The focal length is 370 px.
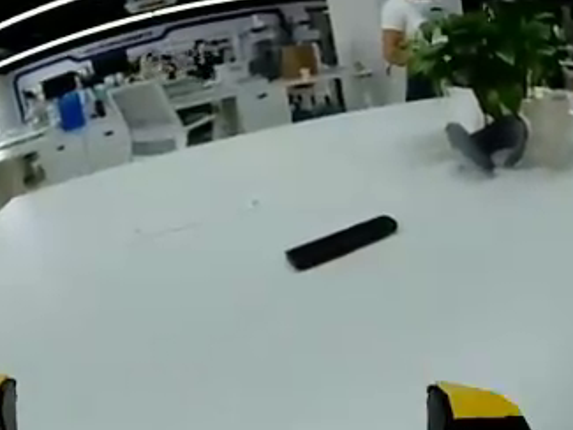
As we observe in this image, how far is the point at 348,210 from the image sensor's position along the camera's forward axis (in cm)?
56.6

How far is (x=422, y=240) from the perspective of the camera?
455mm

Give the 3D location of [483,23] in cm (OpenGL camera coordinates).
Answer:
(40.2, 35.8, -58.5)

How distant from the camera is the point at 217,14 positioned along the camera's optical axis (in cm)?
496.3

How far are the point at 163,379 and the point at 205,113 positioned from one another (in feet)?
8.449

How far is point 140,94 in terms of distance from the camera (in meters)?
1.881

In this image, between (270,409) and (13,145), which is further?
(13,145)

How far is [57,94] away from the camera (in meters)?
3.985

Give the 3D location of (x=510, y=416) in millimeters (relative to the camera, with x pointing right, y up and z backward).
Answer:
(61, -53, -75)

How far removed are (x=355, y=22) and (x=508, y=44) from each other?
2789 mm

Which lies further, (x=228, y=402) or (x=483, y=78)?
(x=483, y=78)

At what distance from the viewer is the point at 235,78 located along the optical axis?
3.198 meters

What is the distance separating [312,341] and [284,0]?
19.446 ft

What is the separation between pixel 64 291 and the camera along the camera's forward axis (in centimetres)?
44.9

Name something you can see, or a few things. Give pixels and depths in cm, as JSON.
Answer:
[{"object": "table", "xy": [173, 346], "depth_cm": 34.2}]

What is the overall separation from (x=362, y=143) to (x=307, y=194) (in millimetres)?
303

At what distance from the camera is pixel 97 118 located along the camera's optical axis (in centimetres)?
263.8

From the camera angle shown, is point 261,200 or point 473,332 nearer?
point 473,332
